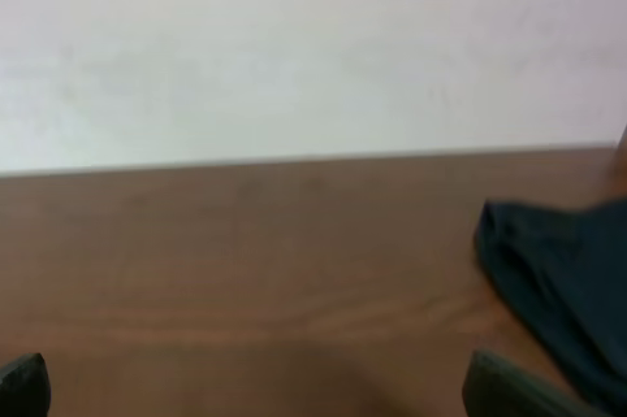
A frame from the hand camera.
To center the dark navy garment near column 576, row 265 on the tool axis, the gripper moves 0.260 meters right and 0.094 meters down.
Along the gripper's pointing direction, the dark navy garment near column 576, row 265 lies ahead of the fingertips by 0.227 meters.
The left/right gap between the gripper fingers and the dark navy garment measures 0.260 meters right.
